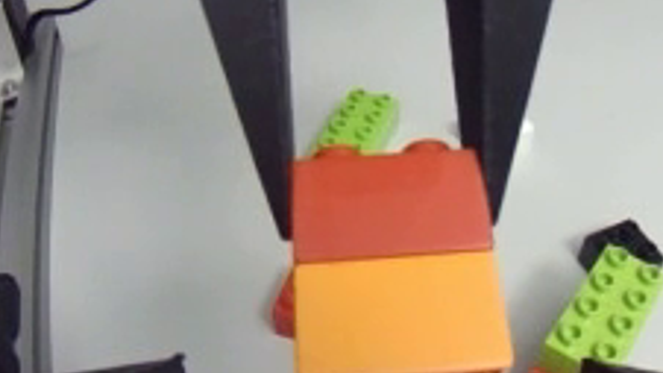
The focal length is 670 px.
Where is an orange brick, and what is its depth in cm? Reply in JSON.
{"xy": [379, 204], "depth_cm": 10.4}
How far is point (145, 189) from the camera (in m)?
0.37
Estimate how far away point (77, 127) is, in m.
0.41
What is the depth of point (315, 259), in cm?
9.9
